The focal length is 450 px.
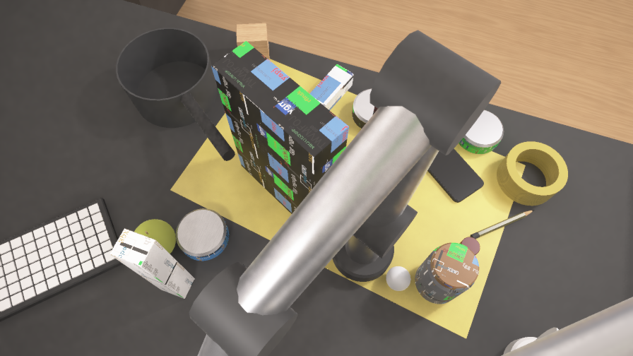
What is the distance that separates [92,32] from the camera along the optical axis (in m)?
0.981

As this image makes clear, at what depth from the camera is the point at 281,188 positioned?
29.04 inches

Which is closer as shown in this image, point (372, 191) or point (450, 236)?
point (372, 191)

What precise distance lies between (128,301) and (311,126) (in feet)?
1.457

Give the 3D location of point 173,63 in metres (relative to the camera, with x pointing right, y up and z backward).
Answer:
(-0.301, 0.241, -0.942)

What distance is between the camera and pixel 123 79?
0.843 meters

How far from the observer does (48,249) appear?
0.753 meters

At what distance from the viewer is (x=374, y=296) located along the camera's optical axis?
0.743 m

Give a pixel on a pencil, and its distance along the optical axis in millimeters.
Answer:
(500, 224), 790 millimeters

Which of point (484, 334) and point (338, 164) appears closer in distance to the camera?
point (338, 164)

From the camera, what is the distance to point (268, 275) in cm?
44.1

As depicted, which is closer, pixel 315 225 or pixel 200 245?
pixel 315 225

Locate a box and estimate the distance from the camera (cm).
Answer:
(152, 263), 57.4 cm

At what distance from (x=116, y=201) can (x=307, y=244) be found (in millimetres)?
523

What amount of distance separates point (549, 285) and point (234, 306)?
22.28 inches

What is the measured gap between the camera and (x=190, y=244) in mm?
741

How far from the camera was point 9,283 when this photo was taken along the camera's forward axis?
2.388ft

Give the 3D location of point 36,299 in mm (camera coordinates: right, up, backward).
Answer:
(-450, -196, -720)

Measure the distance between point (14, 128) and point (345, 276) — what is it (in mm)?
700

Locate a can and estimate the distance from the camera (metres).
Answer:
(202, 234), 0.749 metres
